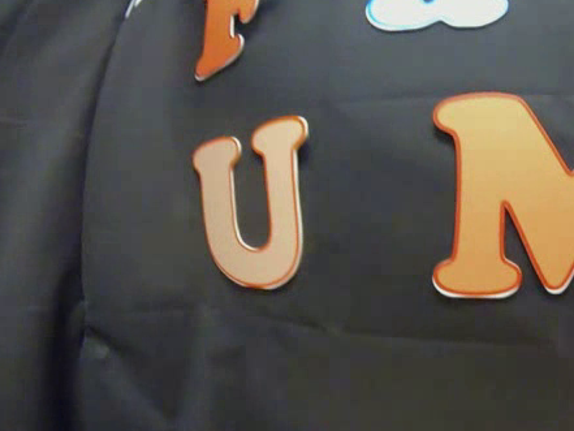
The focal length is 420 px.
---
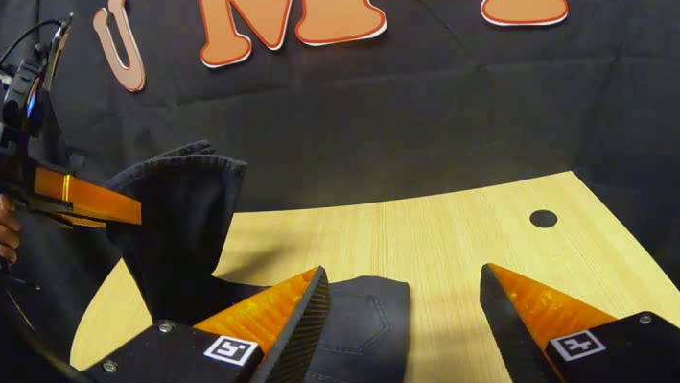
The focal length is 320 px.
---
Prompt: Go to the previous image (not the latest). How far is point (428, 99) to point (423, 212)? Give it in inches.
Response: approx. 7.8 in

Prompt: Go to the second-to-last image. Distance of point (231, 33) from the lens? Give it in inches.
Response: approx. 33.3 in

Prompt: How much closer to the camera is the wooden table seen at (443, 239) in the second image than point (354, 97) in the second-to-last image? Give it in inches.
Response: 4.8 in

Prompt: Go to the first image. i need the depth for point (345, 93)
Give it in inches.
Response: approx. 26.0 in

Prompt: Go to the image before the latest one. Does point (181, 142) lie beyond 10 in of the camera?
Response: yep

